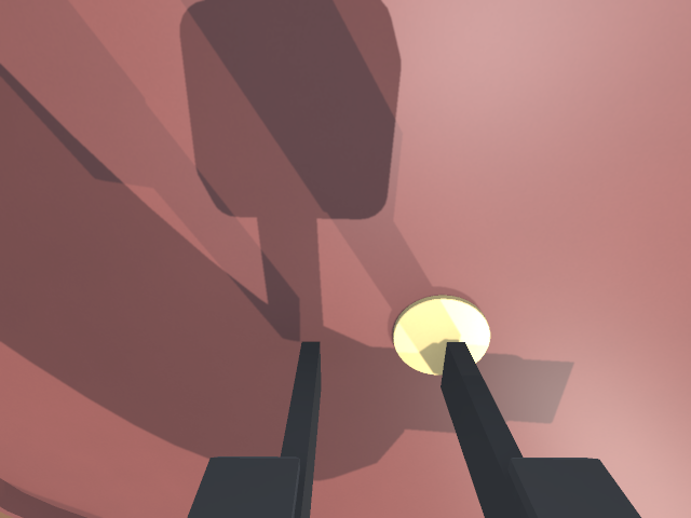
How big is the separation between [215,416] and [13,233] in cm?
7.8

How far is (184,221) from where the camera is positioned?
3.51 inches

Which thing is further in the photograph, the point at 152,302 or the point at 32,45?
the point at 152,302

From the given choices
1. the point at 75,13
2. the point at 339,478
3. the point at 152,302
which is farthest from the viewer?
the point at 339,478

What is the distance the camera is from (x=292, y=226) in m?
0.087

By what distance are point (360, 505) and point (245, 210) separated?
11.7cm

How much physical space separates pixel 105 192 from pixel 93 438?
99 mm

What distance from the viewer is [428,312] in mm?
91

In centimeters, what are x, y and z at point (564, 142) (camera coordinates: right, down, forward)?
(4.5, -2.4, 7.3)

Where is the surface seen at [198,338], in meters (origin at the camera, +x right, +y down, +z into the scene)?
(-0.043, 0.023, 0.105)

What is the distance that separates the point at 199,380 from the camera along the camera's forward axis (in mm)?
113

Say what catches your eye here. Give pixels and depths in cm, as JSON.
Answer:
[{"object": "tray", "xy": [326, 226], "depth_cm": 8.6}, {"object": "coin", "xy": [438, 328], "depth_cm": 9.3}]

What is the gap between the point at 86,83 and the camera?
77mm

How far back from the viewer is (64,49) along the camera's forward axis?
0.245 feet

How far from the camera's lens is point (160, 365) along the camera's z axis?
0.112 m

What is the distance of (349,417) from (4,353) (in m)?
0.114

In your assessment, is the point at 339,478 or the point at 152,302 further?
the point at 339,478

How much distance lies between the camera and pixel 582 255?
0.083m
